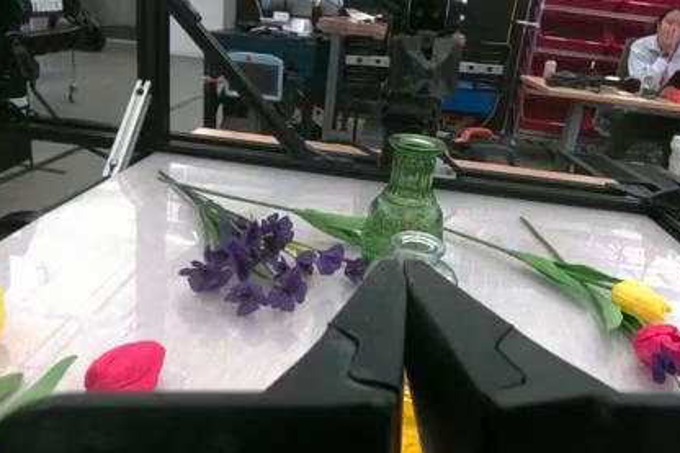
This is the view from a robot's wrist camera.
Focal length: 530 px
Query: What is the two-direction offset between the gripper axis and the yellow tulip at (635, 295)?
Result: 236 mm to the right / 192 mm down
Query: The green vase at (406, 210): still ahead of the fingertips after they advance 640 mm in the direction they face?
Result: no
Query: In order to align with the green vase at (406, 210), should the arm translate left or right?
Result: right
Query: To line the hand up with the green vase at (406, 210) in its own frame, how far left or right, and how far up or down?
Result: 34 mm to the right / 117 mm down
